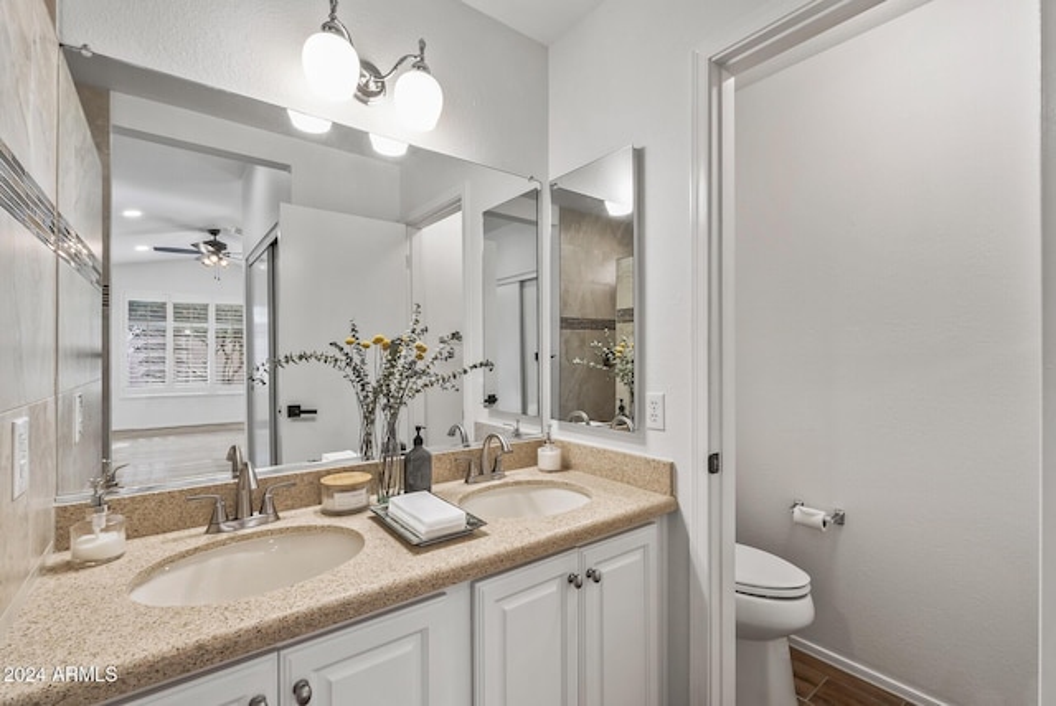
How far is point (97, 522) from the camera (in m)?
0.982
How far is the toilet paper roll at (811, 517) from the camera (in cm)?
201.4
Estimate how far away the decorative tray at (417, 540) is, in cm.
112.7
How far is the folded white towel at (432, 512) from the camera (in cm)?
113.0
